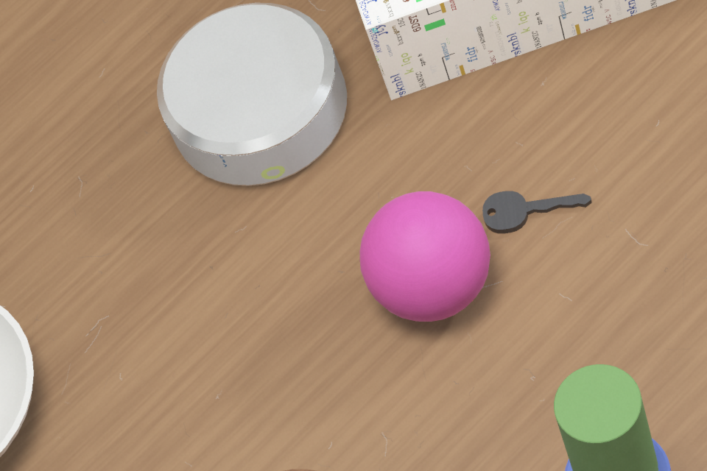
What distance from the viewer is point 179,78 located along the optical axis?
1113 millimetres

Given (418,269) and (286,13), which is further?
(286,13)

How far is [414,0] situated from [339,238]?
11.3 centimetres

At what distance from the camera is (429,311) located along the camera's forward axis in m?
1.027

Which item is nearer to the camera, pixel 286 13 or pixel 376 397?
pixel 376 397

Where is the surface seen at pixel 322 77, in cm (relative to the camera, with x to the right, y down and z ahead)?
(-1.4, -7.2, 109.6)

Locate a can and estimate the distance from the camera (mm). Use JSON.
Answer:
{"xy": [252, 93], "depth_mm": 1100}

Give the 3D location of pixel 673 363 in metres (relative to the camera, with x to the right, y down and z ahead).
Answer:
(0.136, 0.054, 1.023)

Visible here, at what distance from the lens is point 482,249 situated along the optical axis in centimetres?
102.8

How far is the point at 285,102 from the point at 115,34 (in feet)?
0.421

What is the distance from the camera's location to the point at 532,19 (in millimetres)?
1101

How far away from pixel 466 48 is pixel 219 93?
0.379 ft

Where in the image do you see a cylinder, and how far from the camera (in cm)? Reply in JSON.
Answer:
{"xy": [604, 421], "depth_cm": 88.5}

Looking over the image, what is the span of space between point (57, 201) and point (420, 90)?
0.589 ft

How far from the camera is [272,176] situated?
3.630 ft

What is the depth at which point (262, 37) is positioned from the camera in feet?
3.659

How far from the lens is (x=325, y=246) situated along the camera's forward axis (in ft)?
3.578

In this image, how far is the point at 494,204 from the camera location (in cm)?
107.8
